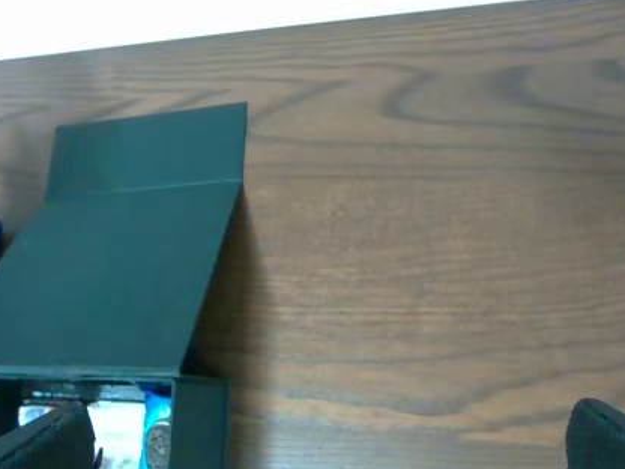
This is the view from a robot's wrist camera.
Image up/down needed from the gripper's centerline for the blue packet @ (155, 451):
down
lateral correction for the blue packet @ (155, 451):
left
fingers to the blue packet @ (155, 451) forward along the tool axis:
17cm
